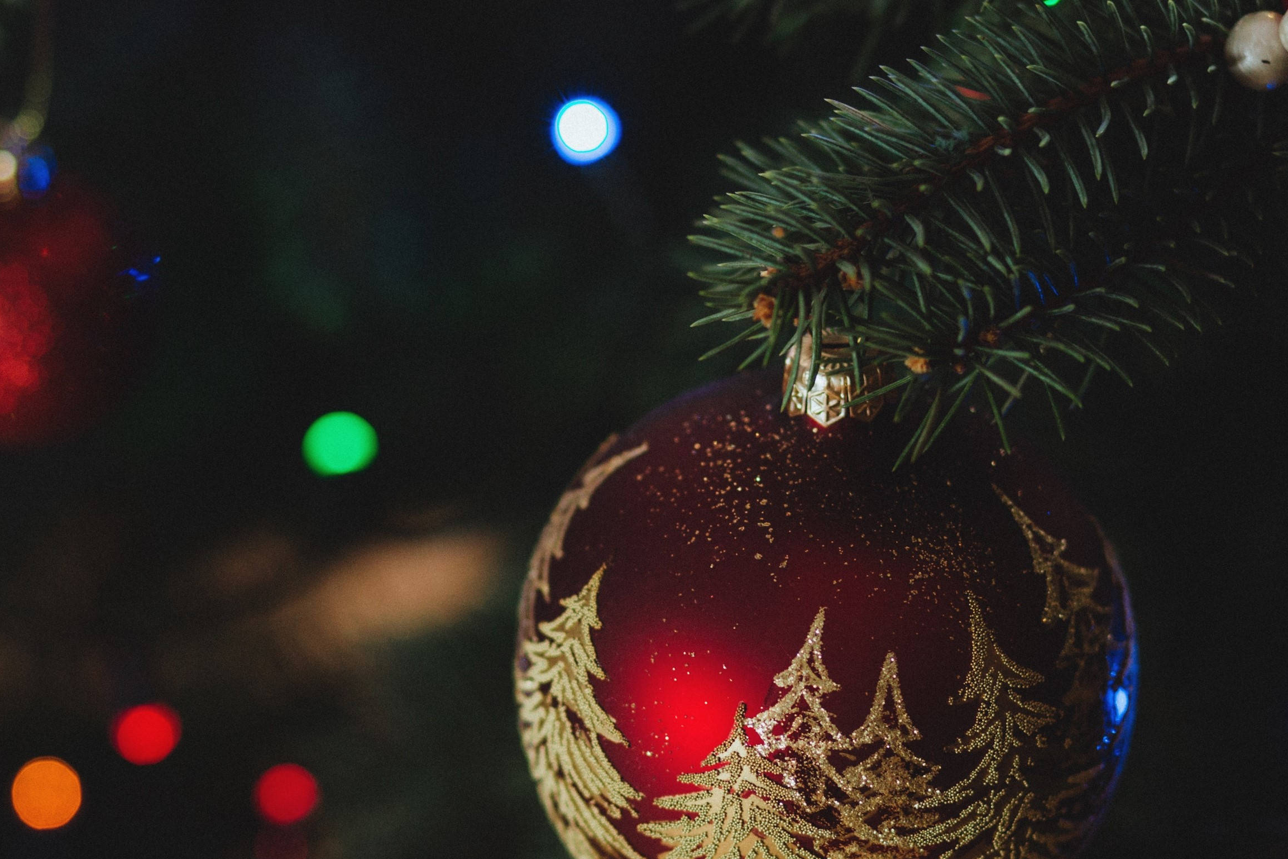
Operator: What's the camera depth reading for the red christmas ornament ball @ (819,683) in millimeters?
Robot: 169 mm
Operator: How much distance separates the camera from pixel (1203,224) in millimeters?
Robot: 181 mm
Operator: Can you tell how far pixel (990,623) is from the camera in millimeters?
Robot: 172 mm
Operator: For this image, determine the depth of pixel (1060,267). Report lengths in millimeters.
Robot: 175 mm
